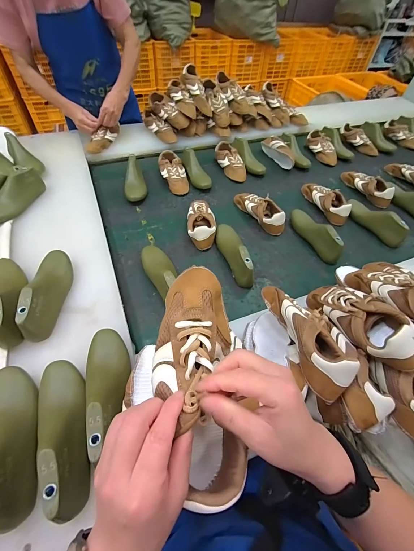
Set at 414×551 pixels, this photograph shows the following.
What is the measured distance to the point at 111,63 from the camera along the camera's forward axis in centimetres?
101.7

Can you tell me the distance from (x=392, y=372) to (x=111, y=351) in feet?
1.611

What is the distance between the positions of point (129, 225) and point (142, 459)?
73.4 centimetres

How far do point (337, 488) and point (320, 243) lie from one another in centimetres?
65.0

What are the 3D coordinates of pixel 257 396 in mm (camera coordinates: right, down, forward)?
(39, 94, 196)

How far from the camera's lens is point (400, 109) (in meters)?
1.447

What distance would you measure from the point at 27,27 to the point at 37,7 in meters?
0.078

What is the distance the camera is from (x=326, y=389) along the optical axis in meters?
0.360

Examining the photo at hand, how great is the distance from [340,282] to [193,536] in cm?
50.9

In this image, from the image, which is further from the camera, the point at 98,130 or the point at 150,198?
the point at 98,130

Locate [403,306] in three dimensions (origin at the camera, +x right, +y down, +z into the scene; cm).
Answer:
(31.9, 5.1, 41.2)

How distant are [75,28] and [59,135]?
1.200 feet

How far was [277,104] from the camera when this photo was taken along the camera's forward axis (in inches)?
47.02

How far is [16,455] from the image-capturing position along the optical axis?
1.223ft

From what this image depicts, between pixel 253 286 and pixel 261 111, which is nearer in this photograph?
pixel 253 286

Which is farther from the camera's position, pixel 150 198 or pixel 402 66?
pixel 402 66

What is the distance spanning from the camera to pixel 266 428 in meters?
0.197

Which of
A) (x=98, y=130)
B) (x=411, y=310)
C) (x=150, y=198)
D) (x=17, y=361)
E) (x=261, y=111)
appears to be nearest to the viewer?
(x=411, y=310)

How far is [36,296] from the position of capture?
20.27 inches

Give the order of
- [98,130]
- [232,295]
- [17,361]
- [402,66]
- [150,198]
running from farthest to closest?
[402,66] > [98,130] > [150,198] > [232,295] > [17,361]

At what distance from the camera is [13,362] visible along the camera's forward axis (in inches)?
19.54

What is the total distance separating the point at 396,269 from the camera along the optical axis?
1.969 ft

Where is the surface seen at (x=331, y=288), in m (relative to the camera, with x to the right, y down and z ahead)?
(0.251, 0.027, 0.513)
